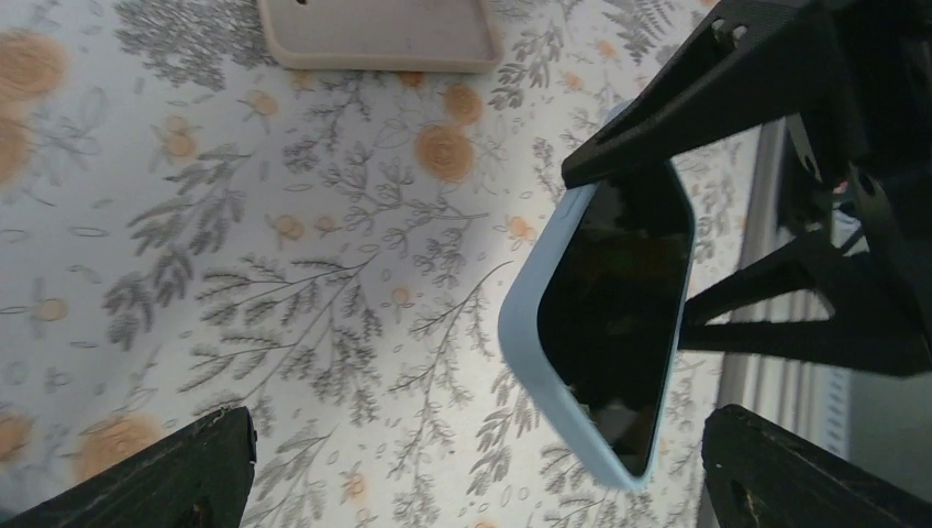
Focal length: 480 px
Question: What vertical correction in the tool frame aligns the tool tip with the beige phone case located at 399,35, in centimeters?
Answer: 7.5 cm up

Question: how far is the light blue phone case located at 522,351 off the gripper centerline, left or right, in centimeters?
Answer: 1.2 cm right

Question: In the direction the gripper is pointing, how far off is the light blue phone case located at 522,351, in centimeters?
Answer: 2.9 cm

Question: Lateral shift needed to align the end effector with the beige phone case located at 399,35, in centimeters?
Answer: 4.8 cm left

